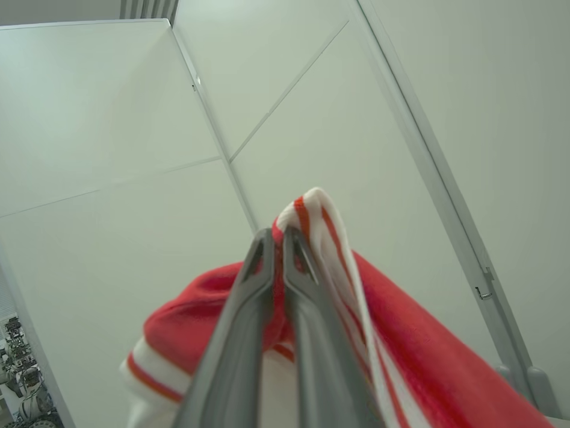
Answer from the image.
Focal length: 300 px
I'd like to know which is nearer the camera: point (43, 86) or point (540, 31).
Answer: Point (540, 31), it seems.
Depth to point (291, 139), please. Measure in millimetres.
Answer: Point (291, 139) sits about 876 mm away.
Range to point (515, 314)? Measure in millimetres.
Answer: It's 577 mm away.
What distance is point (292, 119) from the camera at? Measure in millimetres.
Answer: Roughly 851 mm.
how far away is point (108, 108) from the camera in this shot
Measure in millimetres.
Answer: The camera is 1017 mm from point (108, 108).
Guess how far point (221, 151) is from the lens. Measure in millimetres.
Answer: 1189 mm from the camera.
Please compute the straight-line distance between point (515, 314) and point (540, 31). Measure in millimetres.
Answer: Roughly 483 mm.
Please give distance of point (292, 119) from point (108, 108). Measure in millimetres.
Answer: They're about 677 mm apart.
